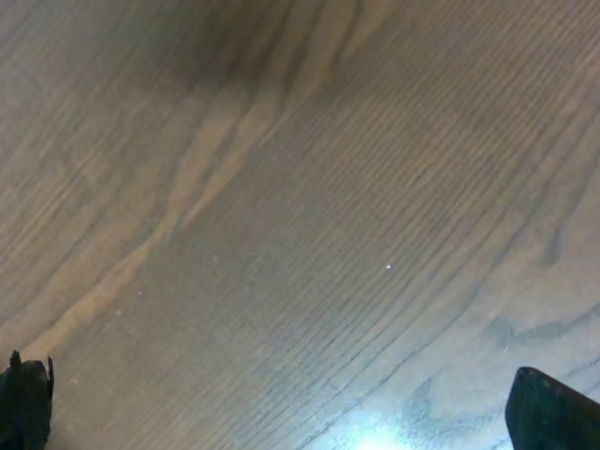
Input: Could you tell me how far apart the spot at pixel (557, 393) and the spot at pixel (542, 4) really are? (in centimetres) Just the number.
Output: 28
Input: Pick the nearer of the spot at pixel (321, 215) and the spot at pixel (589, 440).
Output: spot at pixel (589, 440)
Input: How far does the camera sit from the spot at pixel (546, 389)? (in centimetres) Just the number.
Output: 8
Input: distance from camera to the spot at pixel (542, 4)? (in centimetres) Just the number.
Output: 29
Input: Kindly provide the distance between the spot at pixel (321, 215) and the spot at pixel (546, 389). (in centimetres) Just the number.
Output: 22
